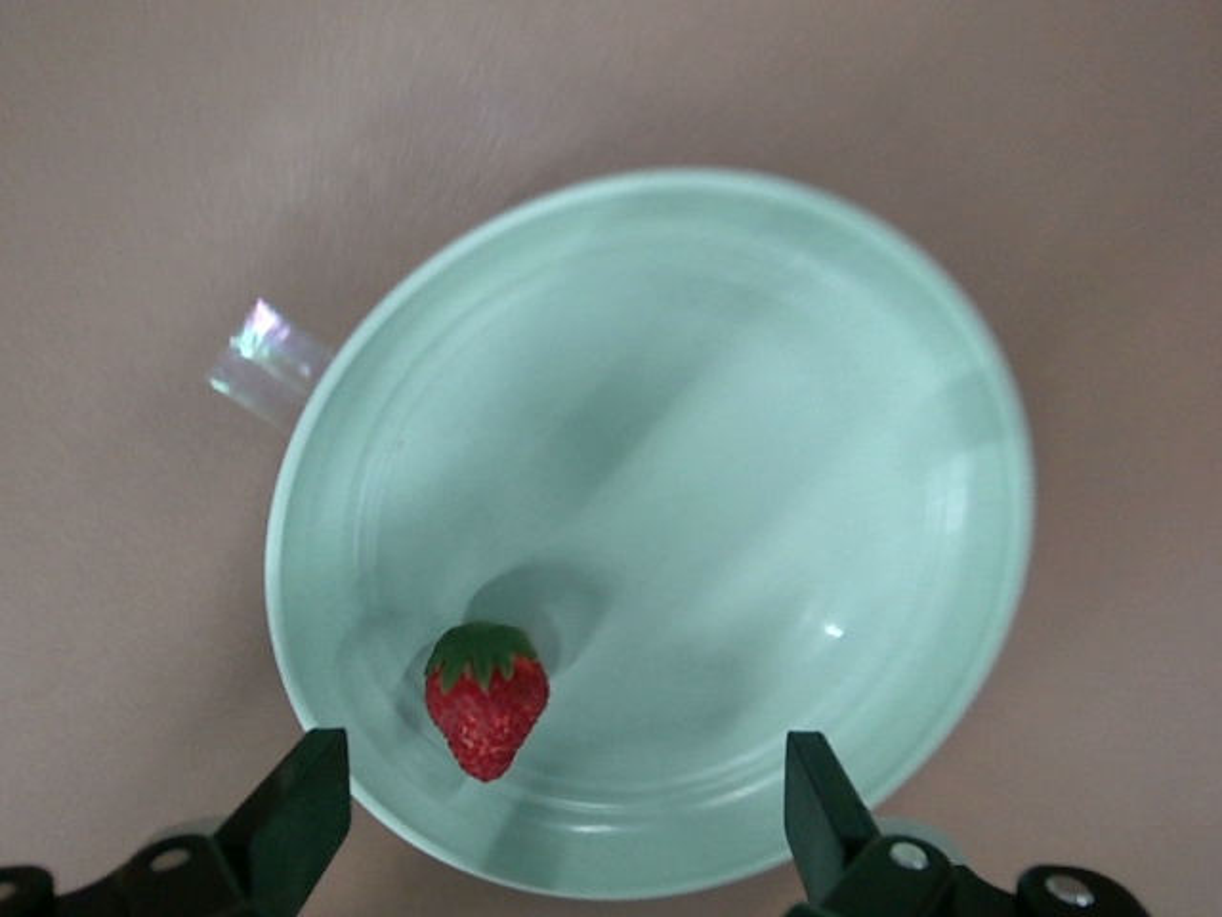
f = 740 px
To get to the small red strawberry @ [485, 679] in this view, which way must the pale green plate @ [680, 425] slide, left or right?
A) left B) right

A

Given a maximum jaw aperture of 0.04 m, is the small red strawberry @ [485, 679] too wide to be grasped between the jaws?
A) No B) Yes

A

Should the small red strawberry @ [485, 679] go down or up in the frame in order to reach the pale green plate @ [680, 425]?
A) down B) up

B

